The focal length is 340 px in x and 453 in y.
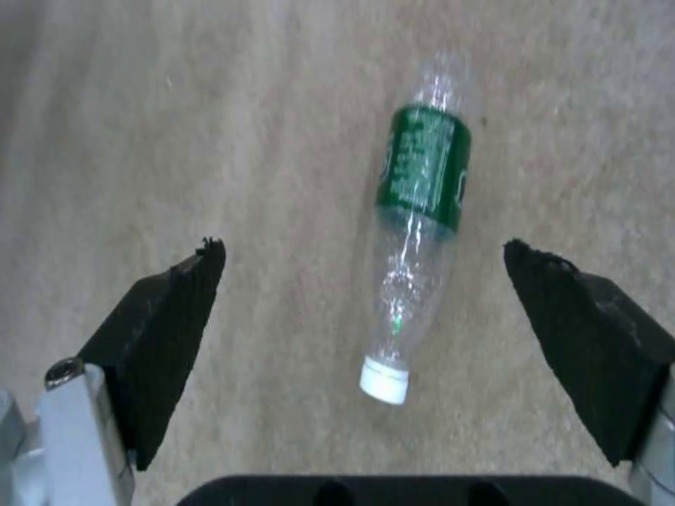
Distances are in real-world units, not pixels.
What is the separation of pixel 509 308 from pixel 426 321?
7.0cm

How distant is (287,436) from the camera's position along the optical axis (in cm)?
26.9

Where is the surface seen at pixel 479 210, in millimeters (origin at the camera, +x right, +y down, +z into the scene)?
(110, -27, 270)

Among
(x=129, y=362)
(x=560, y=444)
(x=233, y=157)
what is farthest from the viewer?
(x=233, y=157)

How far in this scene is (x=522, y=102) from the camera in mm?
276

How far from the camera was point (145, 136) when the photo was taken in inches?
13.21

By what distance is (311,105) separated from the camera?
1.013 ft

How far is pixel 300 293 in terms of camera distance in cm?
28.5

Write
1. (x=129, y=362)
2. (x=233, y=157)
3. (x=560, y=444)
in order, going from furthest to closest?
(x=233, y=157)
(x=560, y=444)
(x=129, y=362)

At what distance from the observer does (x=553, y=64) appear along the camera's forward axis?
0.908 feet

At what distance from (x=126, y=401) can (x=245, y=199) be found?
0.247 m

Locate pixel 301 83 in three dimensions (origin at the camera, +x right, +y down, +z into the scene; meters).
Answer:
(-0.034, -0.119, 0.314)

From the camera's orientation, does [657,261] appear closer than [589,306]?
No

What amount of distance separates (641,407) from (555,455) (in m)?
0.201

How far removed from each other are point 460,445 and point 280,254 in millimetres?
178

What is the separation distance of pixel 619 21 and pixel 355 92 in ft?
0.700

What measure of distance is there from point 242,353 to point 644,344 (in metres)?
0.263

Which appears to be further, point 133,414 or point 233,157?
point 233,157

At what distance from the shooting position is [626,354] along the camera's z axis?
7.5cm

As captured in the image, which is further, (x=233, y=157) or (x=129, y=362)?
(x=233, y=157)

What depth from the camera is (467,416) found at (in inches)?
9.81

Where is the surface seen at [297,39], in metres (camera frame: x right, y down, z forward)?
(-0.040, -0.153, 0.322)

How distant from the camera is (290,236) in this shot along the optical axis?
0.294 meters
